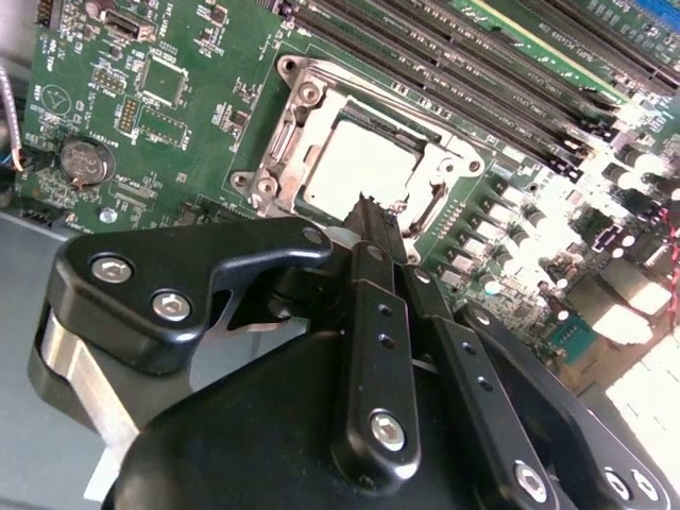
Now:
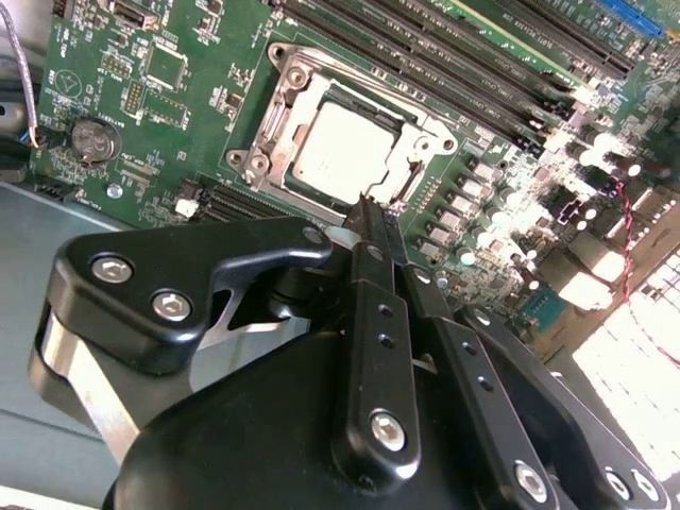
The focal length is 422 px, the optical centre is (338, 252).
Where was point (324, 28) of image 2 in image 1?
[340, 39]
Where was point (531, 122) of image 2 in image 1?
[566, 142]
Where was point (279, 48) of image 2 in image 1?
[290, 61]
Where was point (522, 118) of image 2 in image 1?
[556, 138]
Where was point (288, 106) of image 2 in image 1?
[299, 125]
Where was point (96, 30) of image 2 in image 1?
[86, 41]
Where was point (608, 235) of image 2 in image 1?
[646, 263]
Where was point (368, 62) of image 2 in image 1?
[388, 76]
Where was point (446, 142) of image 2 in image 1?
[472, 164]
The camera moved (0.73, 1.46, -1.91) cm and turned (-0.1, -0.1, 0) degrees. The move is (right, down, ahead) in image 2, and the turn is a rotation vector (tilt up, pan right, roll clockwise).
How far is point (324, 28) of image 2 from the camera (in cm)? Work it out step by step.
In image 1: (340, 39)
Lens distortion: small
Corrected for the turn = (340, 39) rotated by (0.1, 0.1, 0) degrees = (341, 38)
Parallax in x = 341 - 324 = 17 px
Pixels from centre = 341 - 338 = 3 px
Depth = (focal length * move right - pixels from centre * move ahead) / parallax = (422 * 0.73 - 3 * (-1.91)) / 17 = (308.06 - (-5.73)) / 17 = 313.79 / 17 = 18.5 cm
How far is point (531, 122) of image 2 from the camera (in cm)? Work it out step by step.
In image 1: (566, 142)
Lens distortion: small
Corrected for the turn = (566, 142) rotated by (0.1, 0.1, 0) degrees = (567, 141)
Parallax in x = 567 - 531 = 36 px
Pixels from centre = 567 - 338 = 229 px
Depth = (focal length * move right - pixels from centre * move ahead) / parallax = (422 * 0.73 - 229 * (-1.91)) / 36 = (308.06 - (-437.39)) / 36 = 745.45 / 36 = 20.7 cm
